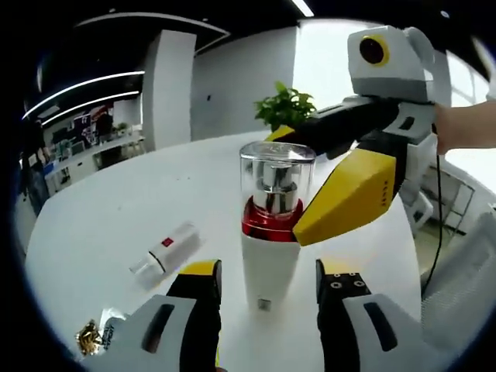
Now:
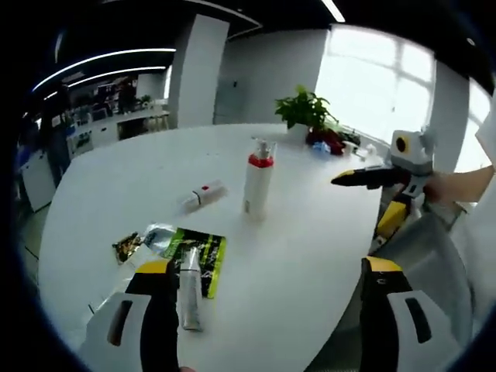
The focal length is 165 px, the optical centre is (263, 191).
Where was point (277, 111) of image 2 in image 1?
[258, 116]
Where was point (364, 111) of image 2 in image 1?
hidden
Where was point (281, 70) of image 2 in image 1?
[254, 75]
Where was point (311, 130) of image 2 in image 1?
hidden
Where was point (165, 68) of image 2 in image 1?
[138, 93]
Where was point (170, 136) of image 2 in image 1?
[137, 163]
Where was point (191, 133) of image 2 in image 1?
[161, 157]
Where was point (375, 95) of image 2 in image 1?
hidden
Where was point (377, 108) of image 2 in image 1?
hidden
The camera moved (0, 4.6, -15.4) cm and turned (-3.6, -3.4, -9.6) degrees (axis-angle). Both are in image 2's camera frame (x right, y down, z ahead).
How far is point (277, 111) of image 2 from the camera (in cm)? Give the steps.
Same point in image 1: (258, 116)
Lens distortion: too large to triangulate
Depth ≈ 97.9 cm
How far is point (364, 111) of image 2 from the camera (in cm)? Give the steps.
Same point in image 1: hidden, so can't triangulate
Depth ≈ 169.9 cm
